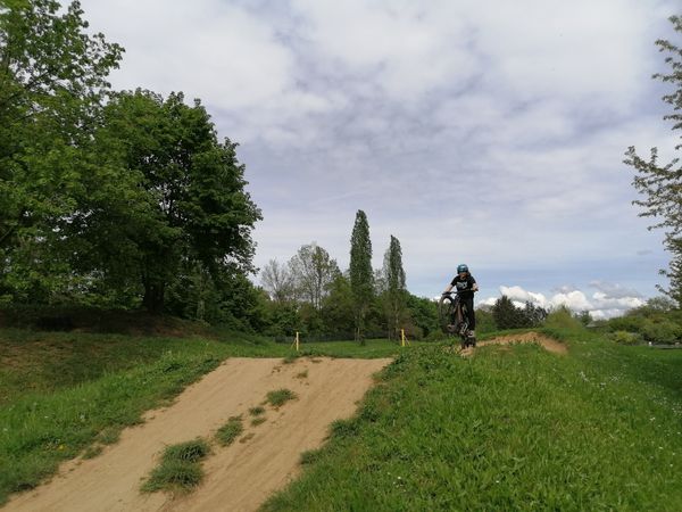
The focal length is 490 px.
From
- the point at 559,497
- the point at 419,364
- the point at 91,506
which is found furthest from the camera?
the point at 419,364

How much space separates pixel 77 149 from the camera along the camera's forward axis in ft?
52.0

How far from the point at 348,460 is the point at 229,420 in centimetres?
328

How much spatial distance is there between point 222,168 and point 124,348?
32.5 ft

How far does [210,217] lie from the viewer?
903 inches

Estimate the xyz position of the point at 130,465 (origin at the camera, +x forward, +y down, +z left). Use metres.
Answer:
(7.68, 3.28, 3.30)

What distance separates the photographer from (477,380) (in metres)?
7.62

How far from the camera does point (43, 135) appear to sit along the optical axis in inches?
603

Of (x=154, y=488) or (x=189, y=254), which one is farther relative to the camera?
(x=189, y=254)

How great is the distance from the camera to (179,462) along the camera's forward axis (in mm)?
7320

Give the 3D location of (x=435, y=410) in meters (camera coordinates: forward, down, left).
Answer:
(6.70, 2.10, -1.29)

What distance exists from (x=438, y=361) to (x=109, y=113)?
1612 centimetres

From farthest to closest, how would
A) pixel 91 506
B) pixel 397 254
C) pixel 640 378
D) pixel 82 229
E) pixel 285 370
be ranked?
pixel 397 254, pixel 82 229, pixel 640 378, pixel 285 370, pixel 91 506

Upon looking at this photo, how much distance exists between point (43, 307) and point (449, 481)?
22166 mm

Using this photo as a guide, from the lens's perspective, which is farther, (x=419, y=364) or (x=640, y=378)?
(x=640, y=378)

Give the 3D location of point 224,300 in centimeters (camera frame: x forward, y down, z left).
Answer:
(5297, 484, 1257)

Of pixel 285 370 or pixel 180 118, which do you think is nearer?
pixel 285 370

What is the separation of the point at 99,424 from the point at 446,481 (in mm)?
7137

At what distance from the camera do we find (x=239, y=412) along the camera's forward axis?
9.14 metres

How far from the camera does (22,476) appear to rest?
7.50 m

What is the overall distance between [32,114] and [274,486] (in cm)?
1550

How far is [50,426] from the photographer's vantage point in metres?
9.38

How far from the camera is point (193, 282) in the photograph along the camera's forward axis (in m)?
29.1
